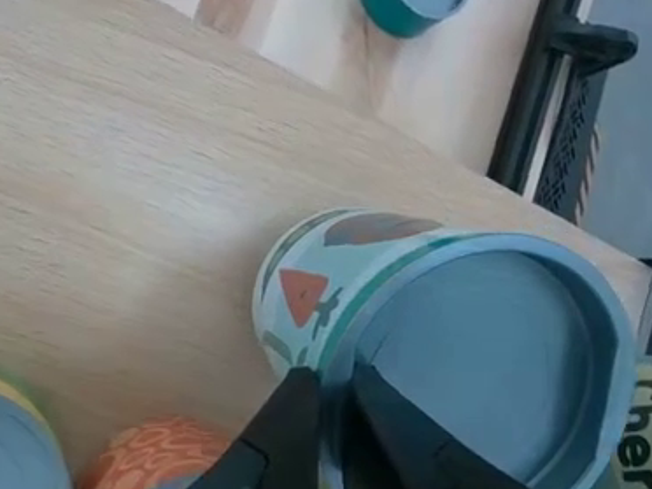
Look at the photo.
If you stood in front of the camera looking at it, would the white-and-green can at (x=468, y=337) be on your left? Answer in JSON.
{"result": "yes"}
If the orange can at (x=158, y=461) were pushed sideways until it fit snugly against the white-and-green can at (x=468, y=337), which way would it travel in the photo, left or right? Answer in JSON.
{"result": "right"}
If the photo is rotated 90 degrees clockwise, which ends up farther left: the white-and-green can at (x=468, y=337) or the orange can at (x=158, y=461)? Answer in JSON.
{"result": "the orange can"}
